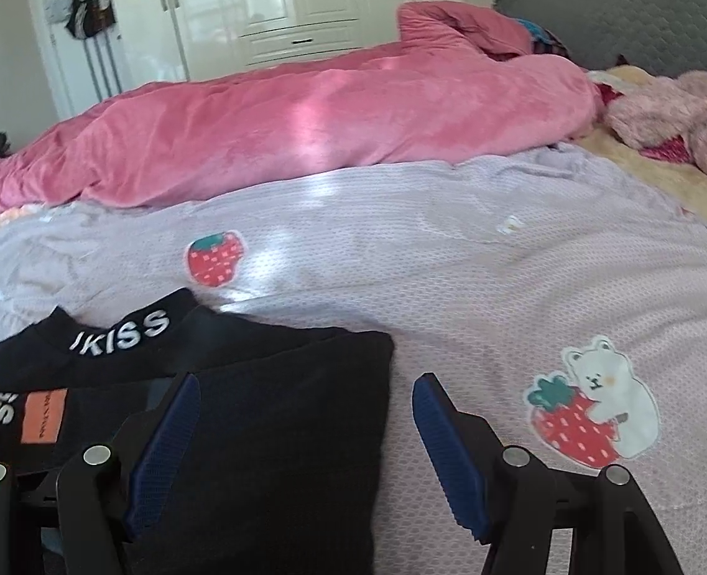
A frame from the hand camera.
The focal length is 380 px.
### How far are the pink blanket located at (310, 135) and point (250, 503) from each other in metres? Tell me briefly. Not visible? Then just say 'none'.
Between the pink blanket located at (310, 135) and point (250, 503), the distance is 0.36 m.

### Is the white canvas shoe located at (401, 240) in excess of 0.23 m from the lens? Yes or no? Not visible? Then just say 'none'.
none

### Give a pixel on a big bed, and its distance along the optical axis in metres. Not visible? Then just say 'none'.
(434, 272), 0.28 m

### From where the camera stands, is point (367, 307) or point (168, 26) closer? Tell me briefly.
Out of point (367, 307) and point (168, 26), closest to the camera is point (367, 307).

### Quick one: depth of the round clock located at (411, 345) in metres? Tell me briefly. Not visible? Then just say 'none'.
none

